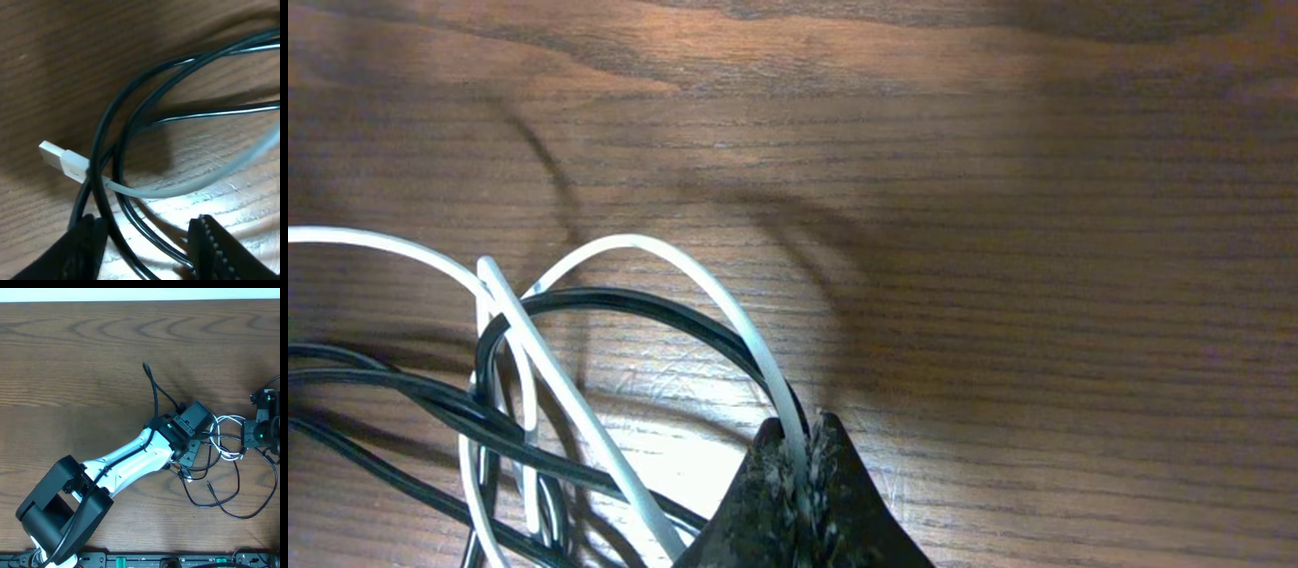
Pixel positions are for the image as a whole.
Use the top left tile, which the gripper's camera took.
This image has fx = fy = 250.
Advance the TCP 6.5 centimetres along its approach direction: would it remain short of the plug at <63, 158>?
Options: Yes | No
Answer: No
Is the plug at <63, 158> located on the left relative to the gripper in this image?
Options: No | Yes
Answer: Yes
